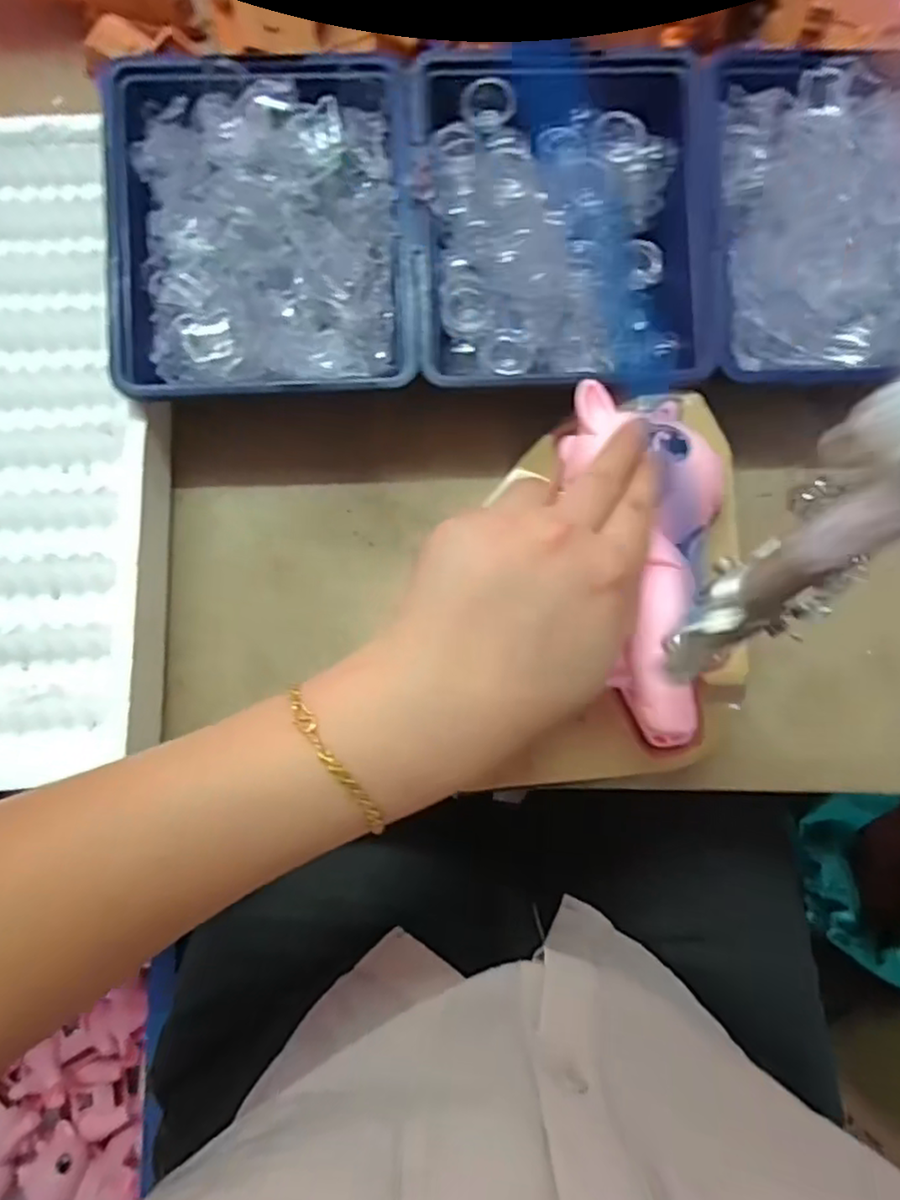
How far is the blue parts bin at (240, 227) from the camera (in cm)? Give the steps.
Edges: (257, 58), (257, 393)
Physical size ≈ 16.4 cm
Apparent size = 393 − 58 = 335 px
Focal length ≈ 660 px
Distance from the camera = focal length × physical size / apparent size = 660 × 16.4 / 335 = 32.3 cm
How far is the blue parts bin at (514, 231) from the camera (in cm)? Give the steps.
Edges: (501, 51), (501, 386)
Physical size ≈ 16.7 cm
Apparent size = 386 − 51 = 335 px
Distance from the camera = focal length × physical size / apparent size = 660 × 16.7 / 335 = 32.9 cm
